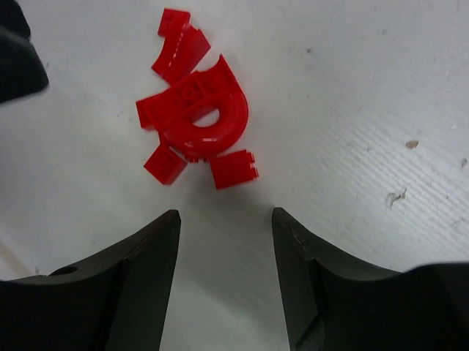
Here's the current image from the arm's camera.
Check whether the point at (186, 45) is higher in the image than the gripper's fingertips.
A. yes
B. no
A. yes
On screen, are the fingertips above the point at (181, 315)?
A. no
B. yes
B. yes
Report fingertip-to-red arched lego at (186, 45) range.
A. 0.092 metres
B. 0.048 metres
A. 0.092 metres
